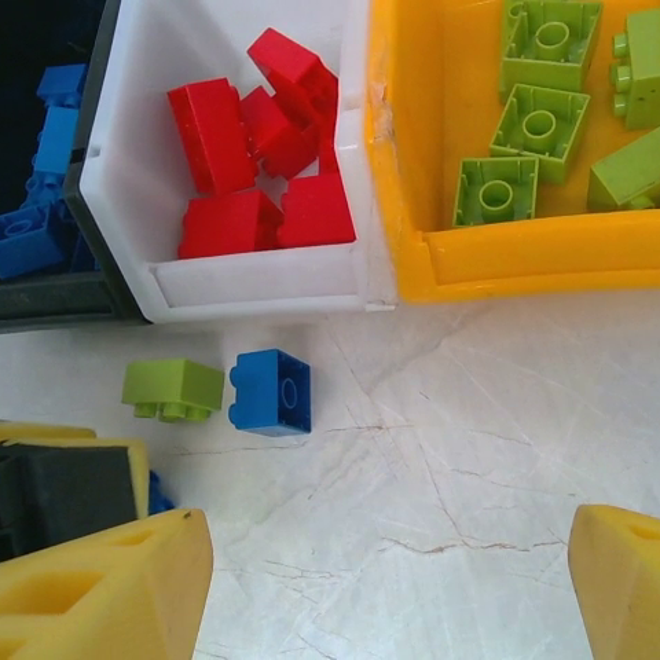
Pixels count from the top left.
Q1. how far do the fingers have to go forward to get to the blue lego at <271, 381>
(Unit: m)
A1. Still 0.119 m.

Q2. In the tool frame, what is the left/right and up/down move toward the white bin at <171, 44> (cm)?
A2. In the gripper frame, pointing the fingers straight at the white bin at <171, 44> calls for a shift of 10.3 cm to the left and 8.3 cm up.

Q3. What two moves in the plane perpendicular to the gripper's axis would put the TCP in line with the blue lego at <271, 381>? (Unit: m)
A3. The sideways and vertical offset from the gripper's axis to the blue lego at <271, 381> is 0.046 m to the left and 0.042 m down.

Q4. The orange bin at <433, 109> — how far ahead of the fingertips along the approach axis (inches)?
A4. 7.6 in or so.

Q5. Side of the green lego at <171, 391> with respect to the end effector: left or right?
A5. Pretty sure it's left.

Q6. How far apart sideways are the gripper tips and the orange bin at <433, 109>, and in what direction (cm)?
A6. 2.2 cm to the right.

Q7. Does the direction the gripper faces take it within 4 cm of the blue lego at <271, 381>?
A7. No.

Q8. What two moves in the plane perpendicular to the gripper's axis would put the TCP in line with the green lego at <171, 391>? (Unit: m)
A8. It's 0.092 m to the left and 0.053 m down.

